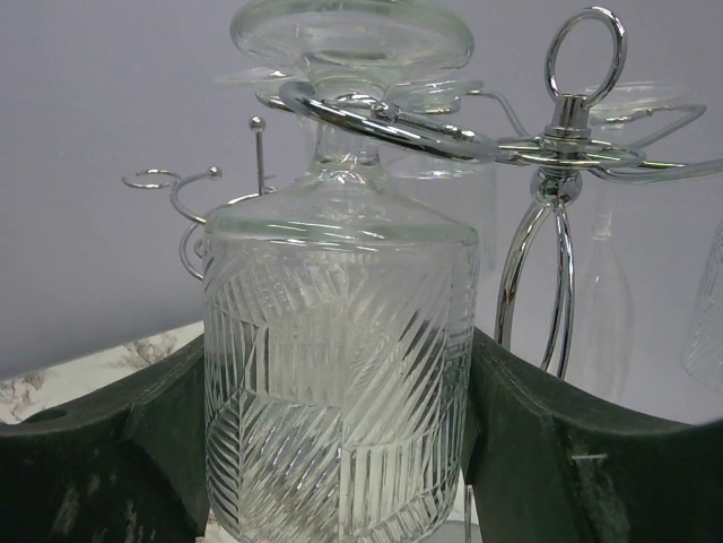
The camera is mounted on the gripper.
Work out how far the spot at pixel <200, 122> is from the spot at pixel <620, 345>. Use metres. Somewhere around 0.612 m.
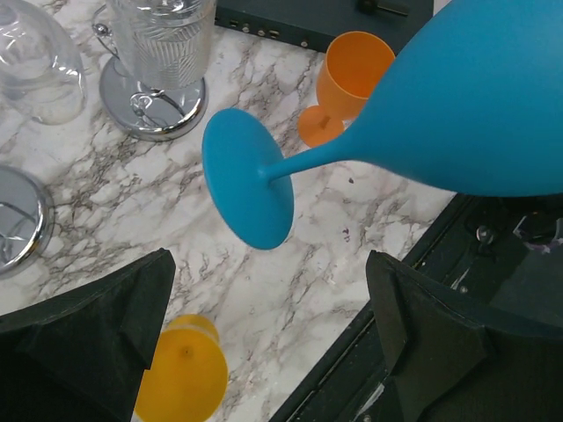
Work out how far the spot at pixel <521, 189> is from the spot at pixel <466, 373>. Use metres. Somewhere around 0.077 m.
